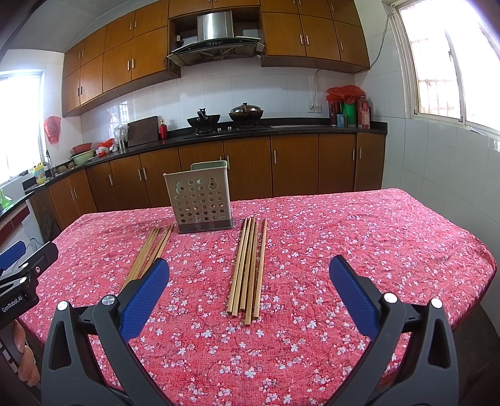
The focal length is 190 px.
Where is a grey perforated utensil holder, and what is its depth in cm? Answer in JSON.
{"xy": [198, 192], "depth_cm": 38.4}
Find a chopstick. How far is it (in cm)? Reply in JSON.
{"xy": [243, 230], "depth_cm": 40.7}
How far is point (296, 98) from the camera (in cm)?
183.0
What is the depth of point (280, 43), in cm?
128.8
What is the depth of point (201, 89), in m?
1.76
